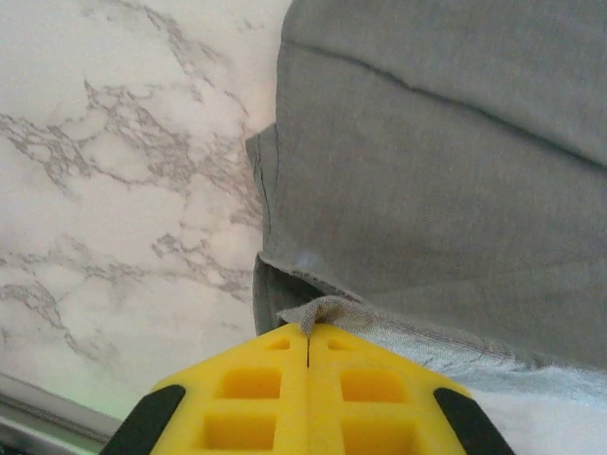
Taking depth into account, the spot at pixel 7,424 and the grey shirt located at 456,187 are 24 cm apart.
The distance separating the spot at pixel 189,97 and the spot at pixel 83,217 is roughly 9 cm.
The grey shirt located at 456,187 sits 20 cm from the camera.
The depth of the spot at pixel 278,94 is 21 cm.
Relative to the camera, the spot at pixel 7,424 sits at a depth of 18 cm.
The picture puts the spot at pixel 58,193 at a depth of 20 cm.
